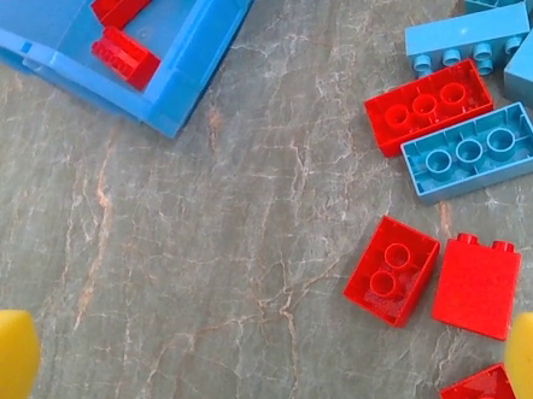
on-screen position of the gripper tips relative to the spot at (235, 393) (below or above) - Above
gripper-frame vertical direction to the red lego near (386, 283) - Down
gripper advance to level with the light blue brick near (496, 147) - 16.1 cm
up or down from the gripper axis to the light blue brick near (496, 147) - Down
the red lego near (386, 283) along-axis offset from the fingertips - 12.6 cm
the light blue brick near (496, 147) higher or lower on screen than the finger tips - Higher
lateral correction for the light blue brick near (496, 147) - Right
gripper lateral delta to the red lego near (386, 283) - Right by 6.1 cm
